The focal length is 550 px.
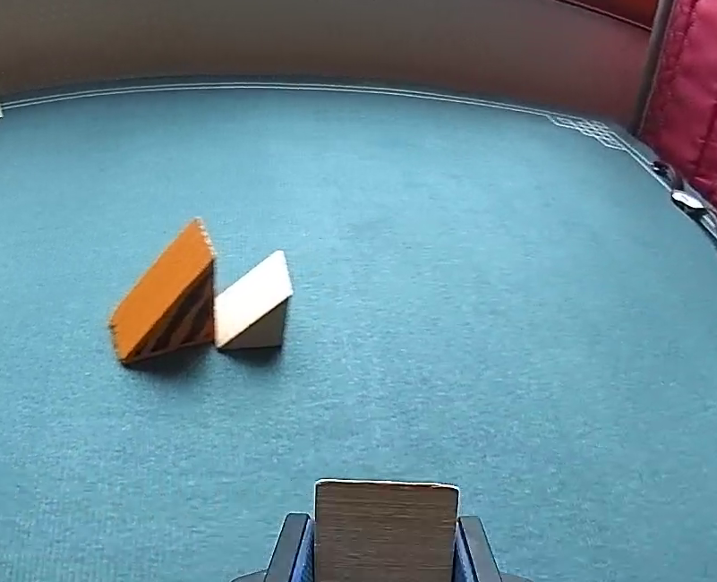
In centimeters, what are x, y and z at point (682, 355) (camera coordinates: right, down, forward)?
(17.6, 2.9, 26.2)

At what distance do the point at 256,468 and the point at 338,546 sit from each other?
0.080m

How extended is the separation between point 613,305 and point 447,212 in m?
0.113

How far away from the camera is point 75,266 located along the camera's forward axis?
0.247 metres

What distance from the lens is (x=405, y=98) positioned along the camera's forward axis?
1.603ft

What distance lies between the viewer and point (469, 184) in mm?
368

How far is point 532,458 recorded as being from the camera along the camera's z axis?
0.640ft

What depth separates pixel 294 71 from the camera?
21.27 inches

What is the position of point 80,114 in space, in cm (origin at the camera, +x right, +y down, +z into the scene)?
(-22.5, -15.3, 39.6)

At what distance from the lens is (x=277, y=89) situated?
46.8 cm

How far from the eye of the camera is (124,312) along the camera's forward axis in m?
0.214

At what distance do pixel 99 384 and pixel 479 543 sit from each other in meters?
0.157

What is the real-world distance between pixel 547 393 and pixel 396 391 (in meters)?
0.067

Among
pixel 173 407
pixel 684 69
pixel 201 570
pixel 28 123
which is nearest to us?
pixel 201 570

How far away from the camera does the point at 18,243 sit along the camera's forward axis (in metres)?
0.257

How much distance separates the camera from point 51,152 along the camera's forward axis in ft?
1.115

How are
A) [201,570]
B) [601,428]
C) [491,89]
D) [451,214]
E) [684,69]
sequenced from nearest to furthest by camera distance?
[201,570] → [601,428] → [451,214] → [684,69] → [491,89]

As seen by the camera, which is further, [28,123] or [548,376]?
[28,123]

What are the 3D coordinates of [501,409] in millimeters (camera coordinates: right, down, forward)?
(58, 47, 213)

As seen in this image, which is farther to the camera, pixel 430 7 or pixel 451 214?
pixel 430 7

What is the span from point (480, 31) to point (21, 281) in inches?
20.21

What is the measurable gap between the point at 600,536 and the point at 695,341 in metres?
0.160

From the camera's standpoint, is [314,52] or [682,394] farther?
[314,52]
